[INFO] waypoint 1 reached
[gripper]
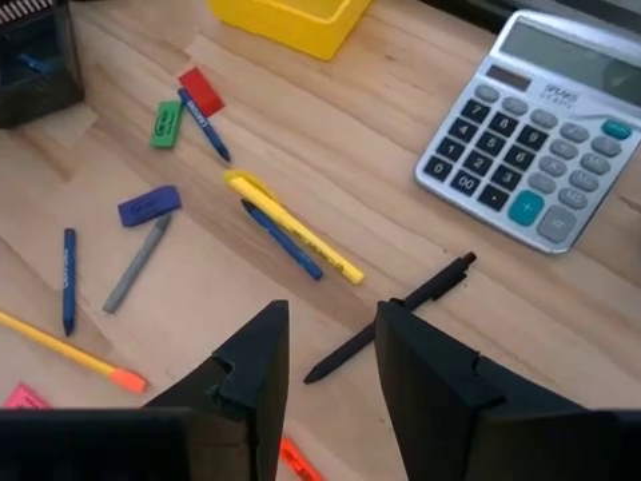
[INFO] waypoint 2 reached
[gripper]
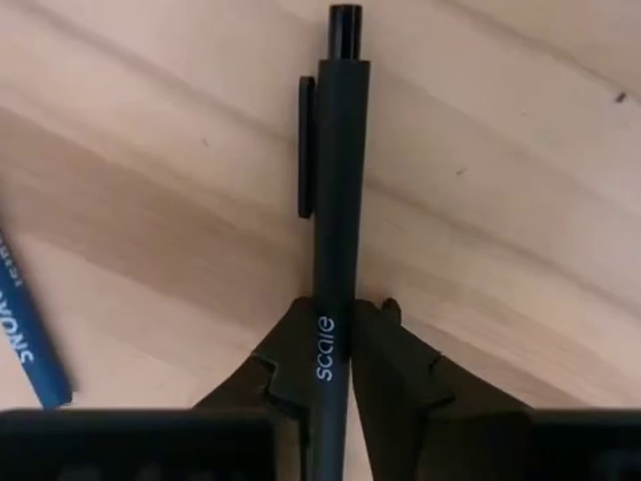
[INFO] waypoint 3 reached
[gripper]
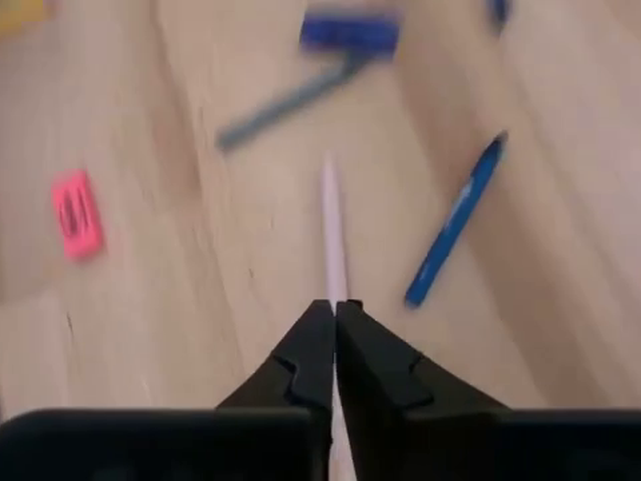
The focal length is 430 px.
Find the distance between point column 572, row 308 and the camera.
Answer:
18.3 centimeters
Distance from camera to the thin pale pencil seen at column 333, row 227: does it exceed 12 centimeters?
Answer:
yes
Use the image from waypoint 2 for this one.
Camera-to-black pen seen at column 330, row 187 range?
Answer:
8.9 centimeters
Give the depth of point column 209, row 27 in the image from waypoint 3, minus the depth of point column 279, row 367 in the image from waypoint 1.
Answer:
16.6 centimeters
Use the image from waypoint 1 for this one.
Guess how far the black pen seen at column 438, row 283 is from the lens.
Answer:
30.2 centimeters
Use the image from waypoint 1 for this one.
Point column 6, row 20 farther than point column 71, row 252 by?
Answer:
8.6 centimeters
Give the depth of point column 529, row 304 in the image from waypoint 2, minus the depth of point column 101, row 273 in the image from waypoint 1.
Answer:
-22.4 centimeters
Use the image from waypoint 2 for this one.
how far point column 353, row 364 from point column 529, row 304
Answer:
4.7 centimeters
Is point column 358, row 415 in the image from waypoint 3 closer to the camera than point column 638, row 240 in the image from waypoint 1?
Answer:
yes
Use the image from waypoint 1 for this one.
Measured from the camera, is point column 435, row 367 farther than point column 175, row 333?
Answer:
no
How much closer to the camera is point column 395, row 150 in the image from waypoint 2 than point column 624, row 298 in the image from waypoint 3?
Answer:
8.4 centimeters
